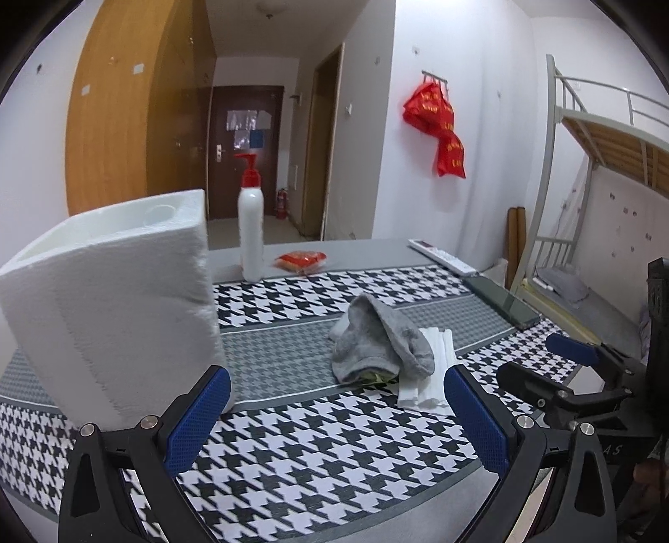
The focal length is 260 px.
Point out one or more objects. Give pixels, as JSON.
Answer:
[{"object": "white foam box", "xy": [112, 301]}]

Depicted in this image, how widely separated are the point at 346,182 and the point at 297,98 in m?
2.179

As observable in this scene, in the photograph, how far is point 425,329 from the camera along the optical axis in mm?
301

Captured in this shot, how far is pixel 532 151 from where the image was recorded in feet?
5.518

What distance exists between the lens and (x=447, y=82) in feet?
3.942

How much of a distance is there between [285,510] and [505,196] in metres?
2.373

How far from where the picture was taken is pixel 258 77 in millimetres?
2848

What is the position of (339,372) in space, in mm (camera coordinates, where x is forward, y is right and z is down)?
(237, 5, 97)

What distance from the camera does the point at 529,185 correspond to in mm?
1822

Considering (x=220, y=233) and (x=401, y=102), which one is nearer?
(x=401, y=102)

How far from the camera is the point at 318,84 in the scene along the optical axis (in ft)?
7.340

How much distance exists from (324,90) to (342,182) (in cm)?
135.3

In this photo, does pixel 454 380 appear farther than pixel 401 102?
No

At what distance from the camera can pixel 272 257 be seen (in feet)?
1.625

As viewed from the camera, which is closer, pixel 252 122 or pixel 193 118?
pixel 193 118

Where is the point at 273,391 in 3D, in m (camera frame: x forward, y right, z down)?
(0.215, -0.057, 0.109)

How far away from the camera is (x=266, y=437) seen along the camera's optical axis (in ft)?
0.559

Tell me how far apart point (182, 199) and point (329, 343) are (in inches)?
8.99
